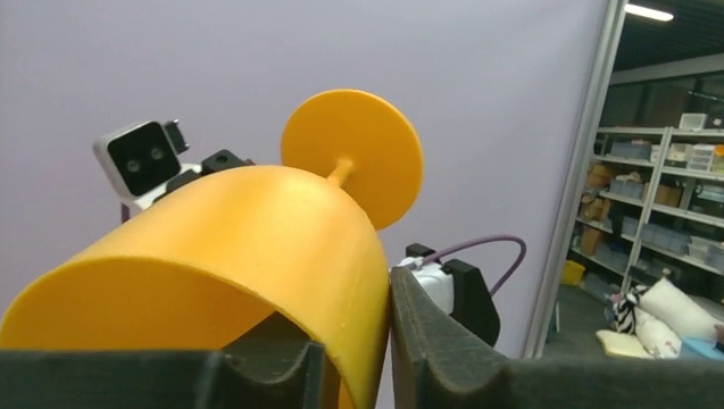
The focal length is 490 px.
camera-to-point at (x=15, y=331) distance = 9.6 centimetres
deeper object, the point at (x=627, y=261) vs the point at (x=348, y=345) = The point at (x=627, y=261)
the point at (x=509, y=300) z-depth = 93.3 centimetres
